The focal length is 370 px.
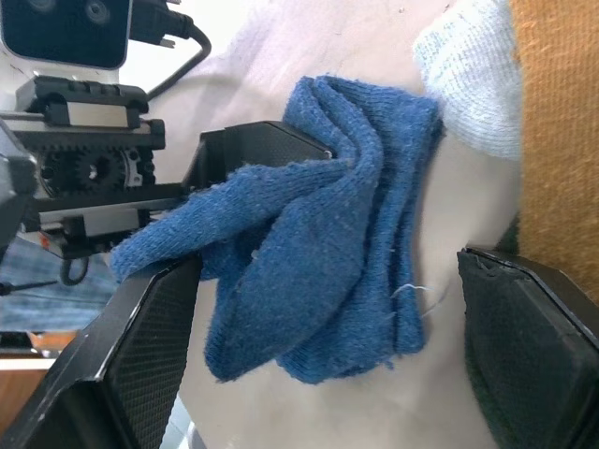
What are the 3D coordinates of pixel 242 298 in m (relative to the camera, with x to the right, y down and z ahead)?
(-0.012, 0.018, 0.089)

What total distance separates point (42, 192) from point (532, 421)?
0.157 meters

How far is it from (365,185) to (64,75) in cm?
11.1

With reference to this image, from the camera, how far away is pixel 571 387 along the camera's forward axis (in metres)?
0.057

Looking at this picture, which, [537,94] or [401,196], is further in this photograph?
[401,196]

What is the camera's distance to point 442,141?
0.114 metres

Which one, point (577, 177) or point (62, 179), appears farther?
point (62, 179)

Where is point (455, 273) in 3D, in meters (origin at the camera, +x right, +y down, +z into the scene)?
(0.046, 0.014, 0.105)

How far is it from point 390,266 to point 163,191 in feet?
0.319

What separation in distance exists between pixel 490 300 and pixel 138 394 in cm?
7.3

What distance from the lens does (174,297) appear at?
78mm

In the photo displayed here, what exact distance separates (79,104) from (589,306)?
0.150 meters

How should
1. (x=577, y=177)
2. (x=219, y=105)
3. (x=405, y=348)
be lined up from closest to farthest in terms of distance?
(x=577, y=177)
(x=405, y=348)
(x=219, y=105)

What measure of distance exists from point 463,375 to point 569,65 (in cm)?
7.8

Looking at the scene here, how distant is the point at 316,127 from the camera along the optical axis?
0.116m

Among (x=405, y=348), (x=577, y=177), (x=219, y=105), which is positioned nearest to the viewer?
(x=577, y=177)

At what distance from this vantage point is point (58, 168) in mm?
128

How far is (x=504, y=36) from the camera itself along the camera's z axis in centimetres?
9.0

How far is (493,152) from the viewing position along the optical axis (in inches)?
3.85

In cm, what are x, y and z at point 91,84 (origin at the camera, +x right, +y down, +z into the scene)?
(-7.2, -4.9, 12.9)

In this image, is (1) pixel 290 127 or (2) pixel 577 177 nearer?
(2) pixel 577 177

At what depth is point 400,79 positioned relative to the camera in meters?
0.134

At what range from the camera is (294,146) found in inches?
4.53
